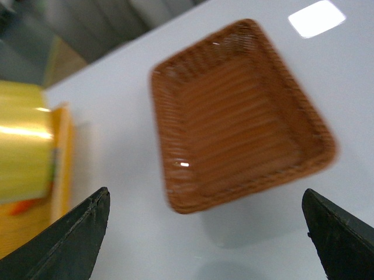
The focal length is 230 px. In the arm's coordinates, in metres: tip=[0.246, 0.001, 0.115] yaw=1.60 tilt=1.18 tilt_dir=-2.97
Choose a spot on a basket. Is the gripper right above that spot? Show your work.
Basket: at (233, 122)
Spot straight below the gripper: (253, 273)
Offset right in the image ~ 0.003 m
Offset up in the image ~ 0.236 m
Image right, in the arm's axes = (cos(yaw), sin(yaw)) = (cos(1.60), sin(1.60)) = (-0.029, 1.000)
Image up, in the arm's axes = (-sin(yaw), cos(yaw)) = (-1.000, -0.029)
Move = offset right * image right + offset up * image up = 0.003 * (-0.029, 1.000) + 0.236 * (-1.000, -0.029) = (-0.236, -0.004) m
New position = tip + move = (0.246, 0.001) + (-0.236, -0.004) = (0.010, -0.003) m
Distance to move = sqrt((-0.236)**2 + (-0.004)**2) = 0.236 m
Lined up (within 0.02 m)? 0.236 >= 0.02, so no
